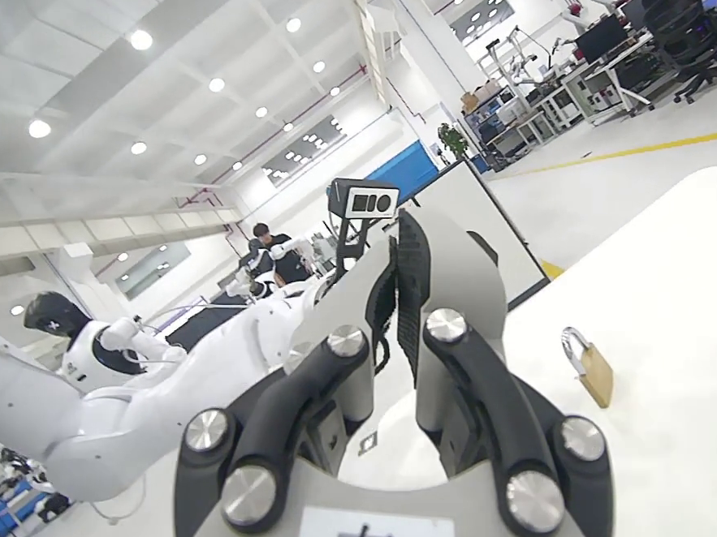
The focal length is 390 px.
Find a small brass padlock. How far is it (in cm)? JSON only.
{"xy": [589, 367], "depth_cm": 32.1}
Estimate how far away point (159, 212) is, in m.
5.847
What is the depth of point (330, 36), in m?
5.129
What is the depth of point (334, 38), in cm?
524.7
